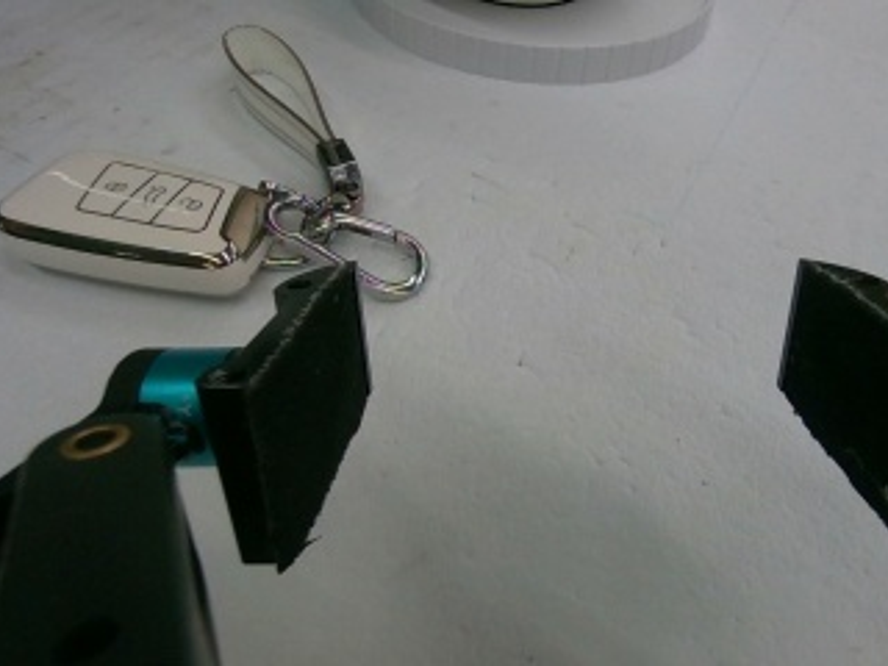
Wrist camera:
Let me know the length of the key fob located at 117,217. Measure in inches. It comes to about 2.5 inches.
